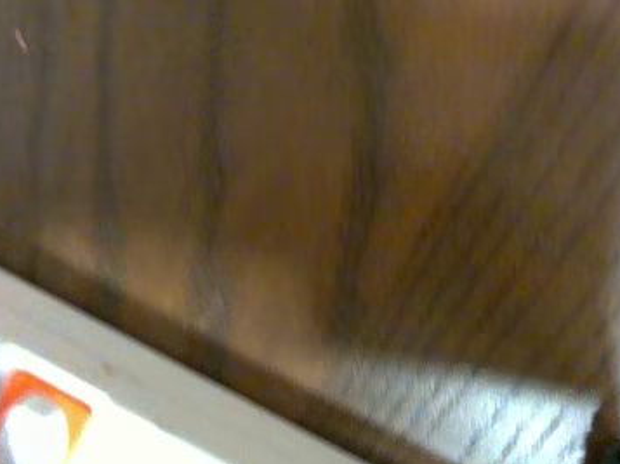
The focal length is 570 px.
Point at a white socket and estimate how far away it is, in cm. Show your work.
Position in the image: (33, 440)
Edges: (0, 432), (67, 449)
Apparent span = √((67 - 0)² + (449 - 432)²) = 69 px
True span ≈ 1.2 cm
Depth = focal length · true span / apparent span = 570 · 1.2 / 69 = 9.9 cm
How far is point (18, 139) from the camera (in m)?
0.102
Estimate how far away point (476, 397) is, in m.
0.099
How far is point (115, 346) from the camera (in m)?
0.103
